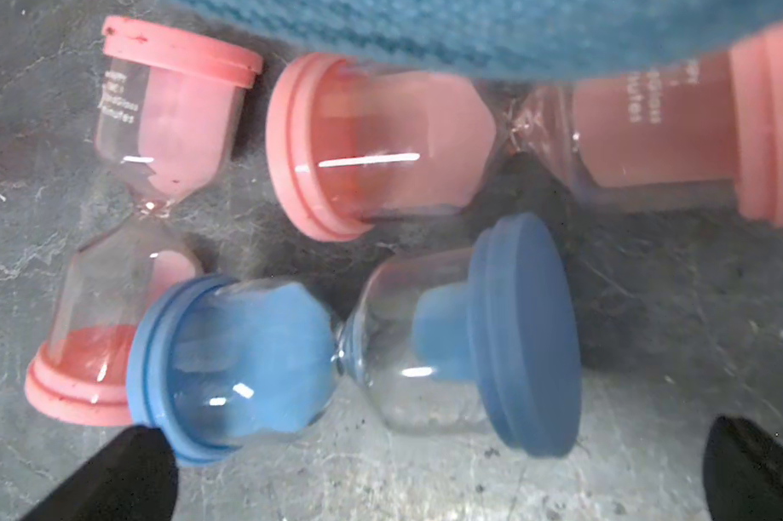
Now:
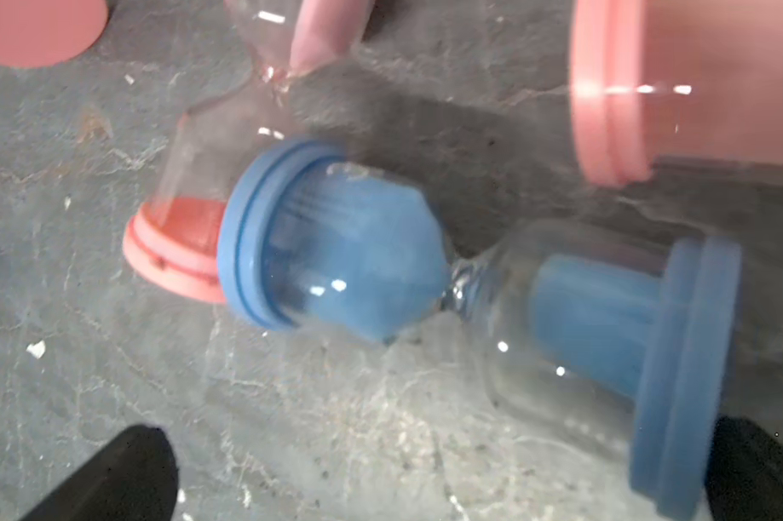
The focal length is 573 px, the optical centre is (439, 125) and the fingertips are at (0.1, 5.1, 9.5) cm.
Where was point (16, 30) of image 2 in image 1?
out of view
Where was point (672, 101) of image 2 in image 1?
[366, 170]
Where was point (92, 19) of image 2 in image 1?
out of view
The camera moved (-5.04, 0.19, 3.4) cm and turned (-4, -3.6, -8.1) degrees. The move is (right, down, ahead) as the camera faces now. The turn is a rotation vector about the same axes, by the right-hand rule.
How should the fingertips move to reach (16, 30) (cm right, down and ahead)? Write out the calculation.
Match in image 1: out of view, so can't triangulate
Depth by eye ≈ 19.7 cm
Right of the camera ≈ -14.6 cm
Down from the camera ≈ -3.1 cm
Offset = (right, down, depth) - fingertips = (-14.6, -3.1, 19.7) - (0.1, 5.1, 9.5) = (-14.7, -8.2, 10.2) cm
Between the fingers? no
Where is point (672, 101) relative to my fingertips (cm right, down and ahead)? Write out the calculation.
Match in image 1: (366, 170)
Lens distortion: small
Without the rotation = (366, 170) rotated by (4, 3.6, 8.1) degrees = (400, 122)
Disparity in x = 400 - 672 = -272 px
Pixels from centre = 400 - 439 = -39 px
Depth = (focal length · move right - pixels from centre · move ahead) / disparity = (573 · (-5.04) - (-39) · 3.4) / (-272) = (-2887.92 - (-132.6)) / (-272) = -2755.32 / (-272) = 10.1 cm
Right of the camera = (x - centre x) · depth / focal length = (672 - 439) · 10.1 / 573 = 4.1 cm
Down from the camera = (y - centre y) · depth / focal length = (101 - 125) · 10.1 / 573 = -0.4 cm
Offset = (right, down, depth) - fingertips = (4.1, -0.4, 10.1) - (0.1, 5.1, 9.5) = (4.0, -5.5, 0.6) cm
Between the fingers? no
